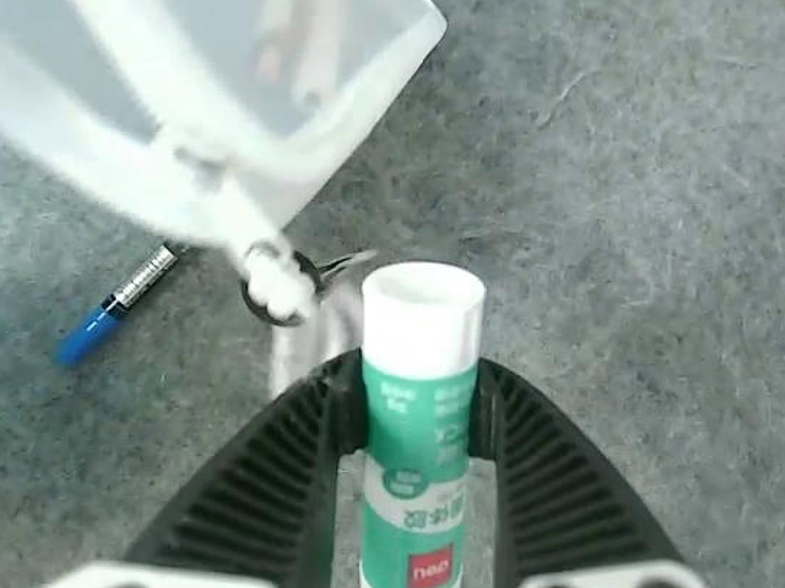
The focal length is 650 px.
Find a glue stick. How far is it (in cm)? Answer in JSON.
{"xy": [422, 342], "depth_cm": 11.2}
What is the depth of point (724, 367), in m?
0.306
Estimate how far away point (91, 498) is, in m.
0.271
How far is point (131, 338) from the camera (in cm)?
27.6
